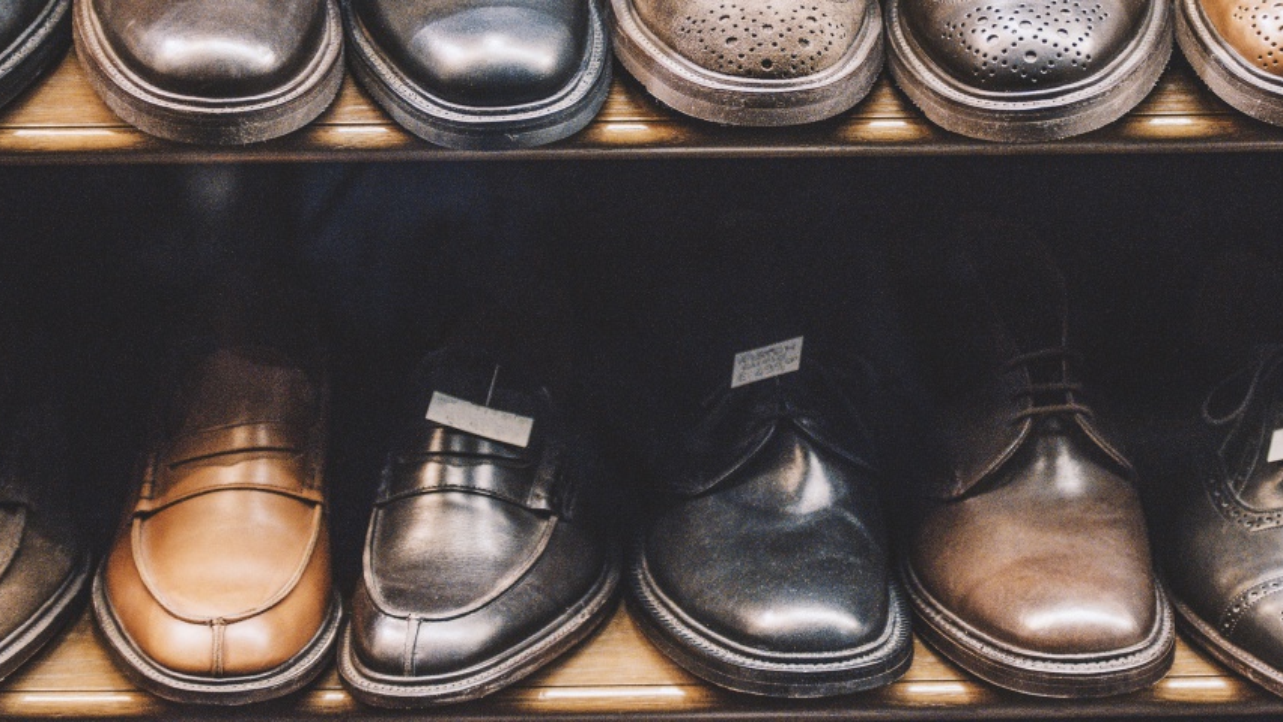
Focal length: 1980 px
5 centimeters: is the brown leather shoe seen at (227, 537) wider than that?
yes

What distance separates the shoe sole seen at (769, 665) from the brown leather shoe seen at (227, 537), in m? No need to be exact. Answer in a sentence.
Between the shoe sole seen at (769, 665) and the brown leather shoe seen at (227, 537), the distance is 0.24 meters.

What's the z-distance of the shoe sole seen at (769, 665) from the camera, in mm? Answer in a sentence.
From where the picture was taken, the shoe sole seen at (769, 665) is about 814 millimeters away.

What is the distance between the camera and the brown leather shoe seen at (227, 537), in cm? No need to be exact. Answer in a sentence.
Seen from the camera, the brown leather shoe seen at (227, 537) lies at a depth of 85 centimeters.

